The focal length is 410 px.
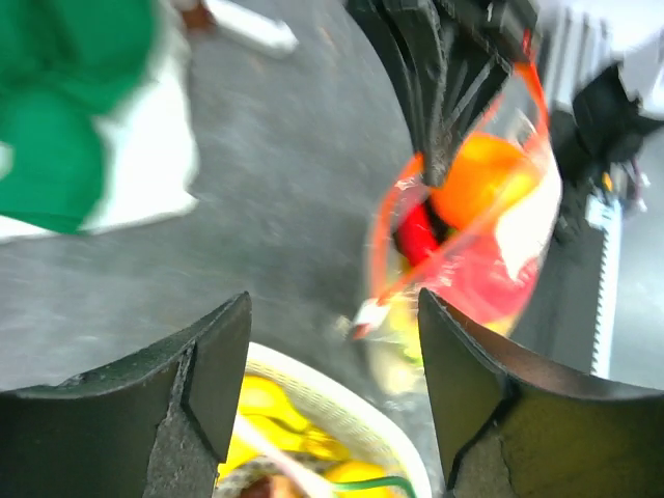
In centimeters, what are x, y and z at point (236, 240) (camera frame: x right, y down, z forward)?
(-11.3, -1.2, 45.3)

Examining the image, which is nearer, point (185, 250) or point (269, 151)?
point (185, 250)

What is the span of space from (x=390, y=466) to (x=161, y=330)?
0.253 meters

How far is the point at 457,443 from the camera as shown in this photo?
0.101 meters

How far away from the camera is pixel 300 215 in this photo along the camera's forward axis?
47.3 centimetres

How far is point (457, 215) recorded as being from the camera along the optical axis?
28.9 centimetres

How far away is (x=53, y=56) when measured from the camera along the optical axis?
37.0 cm

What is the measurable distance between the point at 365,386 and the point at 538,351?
0.643ft

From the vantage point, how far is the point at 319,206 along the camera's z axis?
1.573 ft

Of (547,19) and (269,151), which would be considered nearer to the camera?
(269,151)

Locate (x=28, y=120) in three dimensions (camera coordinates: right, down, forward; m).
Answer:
(-0.306, -0.129, 0.399)

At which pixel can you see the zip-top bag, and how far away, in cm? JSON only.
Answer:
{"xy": [487, 239], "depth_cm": 26.0}

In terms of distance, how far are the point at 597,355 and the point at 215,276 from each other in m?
0.427

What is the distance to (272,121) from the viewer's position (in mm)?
517

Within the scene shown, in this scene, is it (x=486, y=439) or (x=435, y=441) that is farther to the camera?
(x=435, y=441)

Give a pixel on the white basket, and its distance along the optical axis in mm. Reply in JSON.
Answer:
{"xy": [342, 399], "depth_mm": 320}

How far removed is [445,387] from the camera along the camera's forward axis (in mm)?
111

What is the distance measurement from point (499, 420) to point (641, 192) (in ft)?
1.968

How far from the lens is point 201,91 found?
52.2cm
